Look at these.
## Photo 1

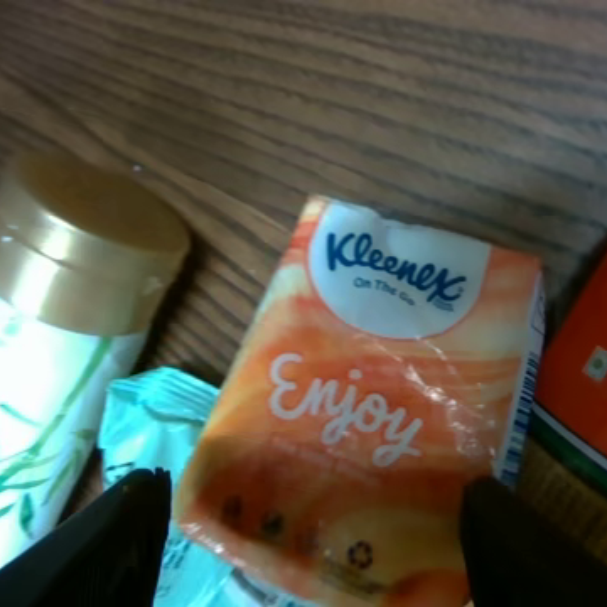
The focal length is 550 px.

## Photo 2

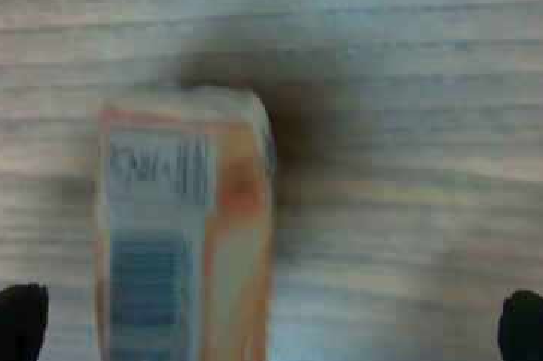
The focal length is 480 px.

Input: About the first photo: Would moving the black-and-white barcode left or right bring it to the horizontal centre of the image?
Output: Left
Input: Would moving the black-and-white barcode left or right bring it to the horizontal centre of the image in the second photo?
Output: Right
